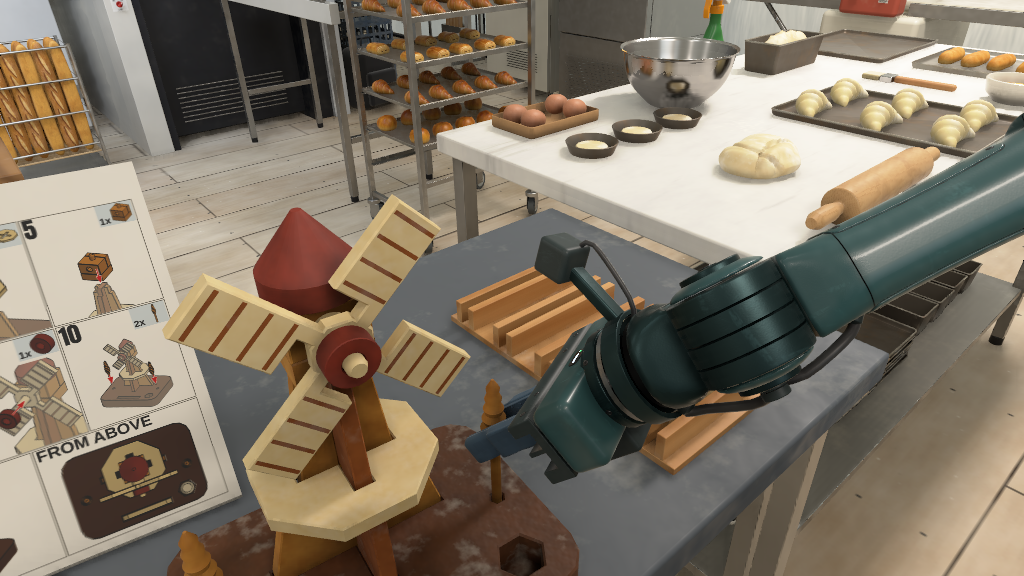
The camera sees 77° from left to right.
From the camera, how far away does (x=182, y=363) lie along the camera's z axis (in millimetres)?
552

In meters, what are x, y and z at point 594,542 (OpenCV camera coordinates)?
(0.067, 0.206, 0.524)

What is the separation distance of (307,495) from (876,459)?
176.6 centimetres

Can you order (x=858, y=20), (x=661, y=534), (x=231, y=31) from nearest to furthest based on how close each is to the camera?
1. (x=661, y=534)
2. (x=858, y=20)
3. (x=231, y=31)

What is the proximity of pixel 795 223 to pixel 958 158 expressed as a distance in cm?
46.7

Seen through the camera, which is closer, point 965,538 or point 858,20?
point 965,538

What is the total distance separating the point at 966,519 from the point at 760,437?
135.1 centimetres

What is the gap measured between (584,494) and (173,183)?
366.8 centimetres

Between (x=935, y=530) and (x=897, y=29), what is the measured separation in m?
2.303

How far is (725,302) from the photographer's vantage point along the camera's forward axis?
32.4 centimetres

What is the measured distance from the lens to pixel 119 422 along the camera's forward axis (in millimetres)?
529

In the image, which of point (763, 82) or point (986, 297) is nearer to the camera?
point (763, 82)

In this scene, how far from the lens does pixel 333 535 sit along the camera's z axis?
0.396 m

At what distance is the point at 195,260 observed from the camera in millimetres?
2797

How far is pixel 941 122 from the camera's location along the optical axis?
3.951 feet

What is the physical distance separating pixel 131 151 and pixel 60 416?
4.215m

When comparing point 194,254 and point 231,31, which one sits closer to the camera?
point 194,254

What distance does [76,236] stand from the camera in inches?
20.59

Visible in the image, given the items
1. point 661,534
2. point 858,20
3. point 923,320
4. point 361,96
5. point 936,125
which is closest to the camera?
point 661,534

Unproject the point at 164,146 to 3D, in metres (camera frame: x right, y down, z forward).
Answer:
(-2.147, -0.874, 3.996)

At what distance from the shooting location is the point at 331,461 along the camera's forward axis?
434mm

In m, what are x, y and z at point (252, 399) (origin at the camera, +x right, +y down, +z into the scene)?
(-0.274, 0.118, 0.684)

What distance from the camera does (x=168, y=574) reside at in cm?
46.0
